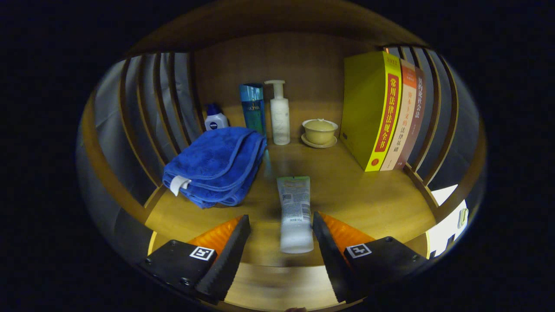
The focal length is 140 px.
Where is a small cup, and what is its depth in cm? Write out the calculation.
Position in the image: (321, 129)
Endpoints: (305, 131), (334, 131)
Size in pixels = 334 − 305 = 29 px
Real size ≈ 6.6 cm
Depth = focal length × real size / size in pixels = 140 × 6.6 / 29 = 31.9 cm
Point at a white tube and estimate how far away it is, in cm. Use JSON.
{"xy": [293, 209], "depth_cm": 16.0}
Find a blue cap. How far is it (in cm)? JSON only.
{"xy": [249, 89], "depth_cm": 25.5}
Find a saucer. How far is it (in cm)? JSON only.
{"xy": [332, 142], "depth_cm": 33.7}
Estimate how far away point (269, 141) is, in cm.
39.3
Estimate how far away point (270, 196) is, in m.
0.218
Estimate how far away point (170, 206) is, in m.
0.189
